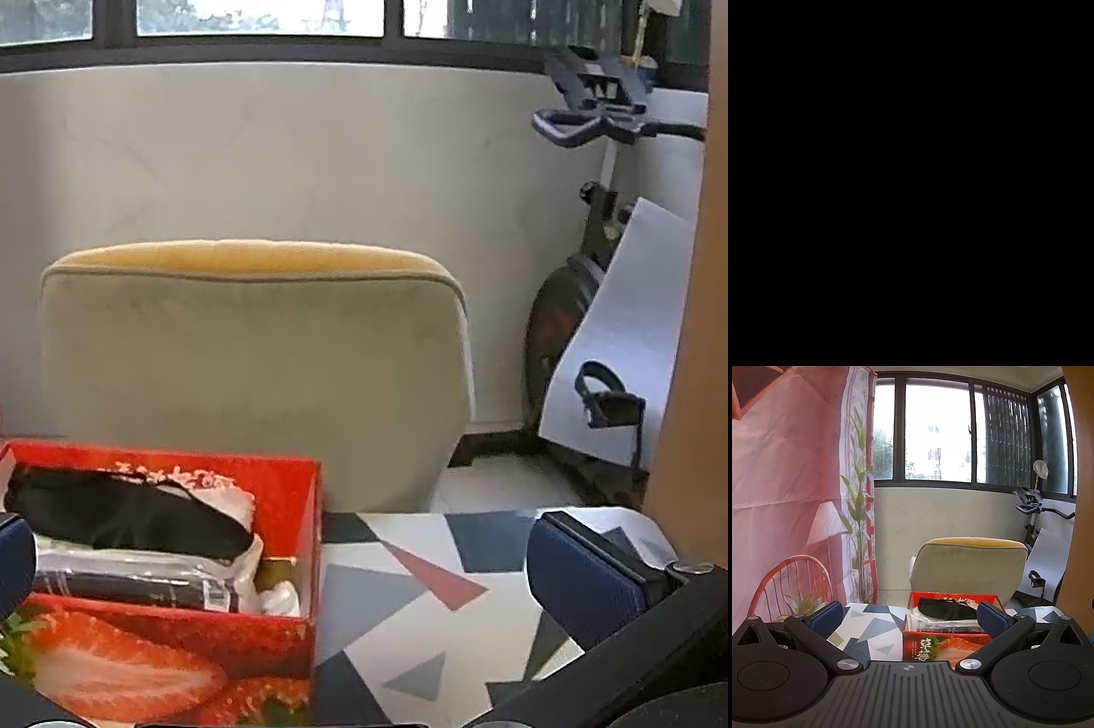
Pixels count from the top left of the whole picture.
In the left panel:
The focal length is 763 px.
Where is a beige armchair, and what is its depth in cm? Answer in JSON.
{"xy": [257, 370], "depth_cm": 72.7}
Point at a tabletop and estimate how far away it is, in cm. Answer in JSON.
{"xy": [418, 604], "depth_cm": 68.9}
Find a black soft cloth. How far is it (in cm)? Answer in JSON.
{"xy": [126, 515], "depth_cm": 64.1}
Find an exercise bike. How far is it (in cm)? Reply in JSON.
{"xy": [596, 201], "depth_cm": 157.1}
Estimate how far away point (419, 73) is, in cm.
184.1
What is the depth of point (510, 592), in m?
0.700
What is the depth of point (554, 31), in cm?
195.4
